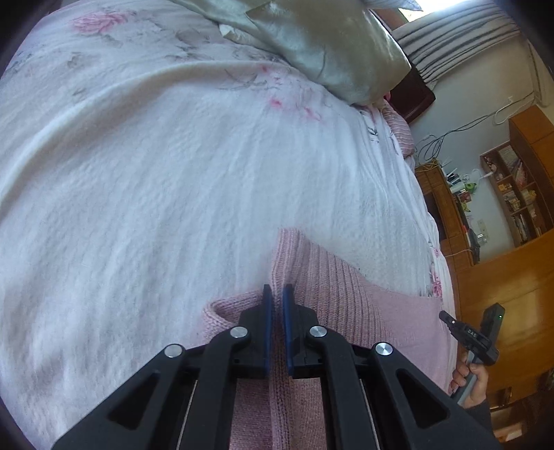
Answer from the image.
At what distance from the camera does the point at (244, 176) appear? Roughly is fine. Depth: 16 centimeters.
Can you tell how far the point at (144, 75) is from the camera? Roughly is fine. About 11 centimeters from the camera.
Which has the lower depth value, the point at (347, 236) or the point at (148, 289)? The point at (148, 289) is nearer the lens.
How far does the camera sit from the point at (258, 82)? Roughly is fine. 22 centimeters.
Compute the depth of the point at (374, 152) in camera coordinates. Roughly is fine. Close to 43 centimeters.
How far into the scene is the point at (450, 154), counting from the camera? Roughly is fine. Somewhere near 161 centimeters.
